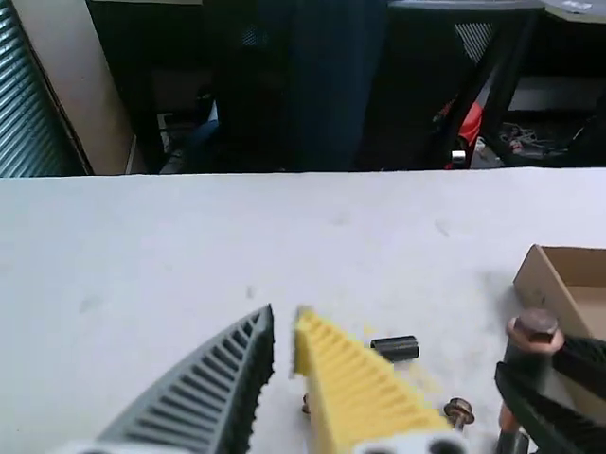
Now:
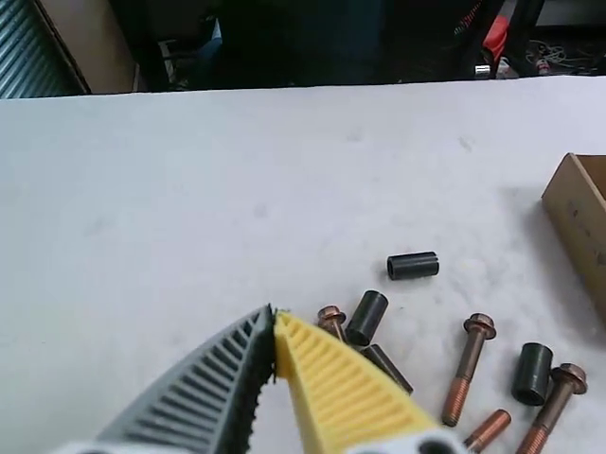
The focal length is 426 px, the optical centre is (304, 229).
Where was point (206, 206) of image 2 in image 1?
[201, 286]
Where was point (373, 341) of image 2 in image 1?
hidden
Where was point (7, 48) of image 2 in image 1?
[10, 122]
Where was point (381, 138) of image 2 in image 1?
[365, 223]
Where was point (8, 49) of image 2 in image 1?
[11, 123]
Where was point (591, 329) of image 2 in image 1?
hidden
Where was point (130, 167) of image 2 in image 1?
[129, 247]
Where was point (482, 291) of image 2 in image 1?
[461, 374]
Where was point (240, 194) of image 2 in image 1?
[233, 274]
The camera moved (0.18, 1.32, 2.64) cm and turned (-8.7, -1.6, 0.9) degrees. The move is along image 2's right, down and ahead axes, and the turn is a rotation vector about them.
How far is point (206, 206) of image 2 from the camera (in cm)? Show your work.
Same point in image 1: (201, 286)
Lens distortion: small
Without the rotation = (201, 286) rotated by (8.7, 1.6, -0.9) degrees = (215, 222)
Shift in y = 222 − 206 = 16 px
Pixels from centre = 222 − 229 = -7 px
Depth = (focal length × move down − pixels from centre × move ahead) / shift = (426 × 1.32 − (-7) × 2.64) / 16 = (562.32 − (-18.48)) / 16 = 580.8 / 16 = 36.3 cm
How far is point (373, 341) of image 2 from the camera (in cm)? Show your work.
Same point in image 1: hidden, so can't triangulate
Depth ≈ 28.4 cm
